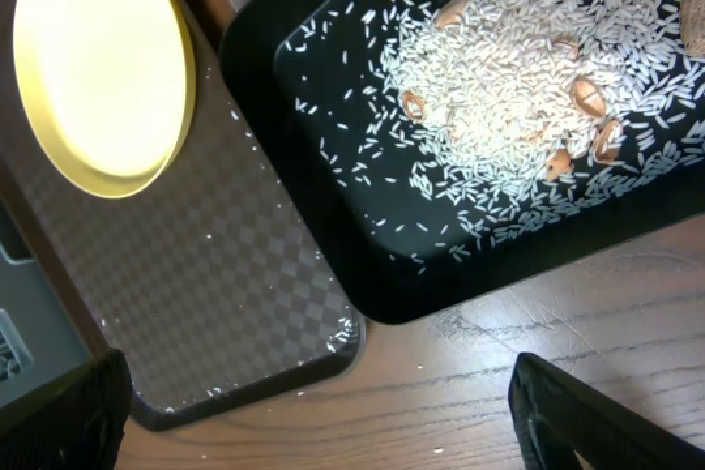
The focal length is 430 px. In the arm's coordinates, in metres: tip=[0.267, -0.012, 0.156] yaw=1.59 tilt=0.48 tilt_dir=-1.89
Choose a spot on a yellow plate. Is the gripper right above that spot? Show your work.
Yellow plate: at (102, 50)
Spot straight below the gripper: (446, 225)
Error right in the picture: about -0.260 m
Error up in the picture: about 0.106 m
Picture right, in the arm's axes = (cos(yaw), sin(yaw)) = (cos(1.59), sin(1.59)) = (-0.019, 1.000)
Picture up, in the arm's axes = (-sin(yaw), cos(yaw)) = (-1.000, -0.019)
Move = error right * picture right + error up * picture up = -0.260 * (-0.019, 1.000) + 0.106 * (-1.000, -0.019) = (-0.101, -0.262) m
Target = tip + move = (0.267, -0.012) + (-0.101, -0.262) = (0.166, -0.274) m
Length of the move = sqrt((-0.101)^2 + (-0.262)^2) = 0.281 m
Lined up (within 0.02 m)? 0.281 >= 0.02, so no
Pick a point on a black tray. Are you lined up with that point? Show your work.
Black tray: at (394, 295)
Spot straight below the gripper: (446, 225)
Error right in the picture: about -0.024 m
Error up in the picture: about -0.044 m
Picture right, in the arm's axes = (cos(yaw), sin(yaw)) = (cos(1.59), sin(1.59)) = (-0.019, 1.000)
Picture up, in the arm's axes = (-sin(yaw), cos(yaw)) = (-1.000, -0.019)
Move = error right * picture right + error up * picture up = -0.024 * (-0.019, 1.000) + (-0.044) * (-1.000, -0.019) = (0.044, -0.023) m
Target = tip + move = (0.267, -0.012) + (0.044, -0.023) = (0.311, -0.035) m
Length of the move = sqrt(0.044^2 + (-0.023)^2) = 0.050 m
Lined up (within 0.02 m)? 0.050 >= 0.02, so no
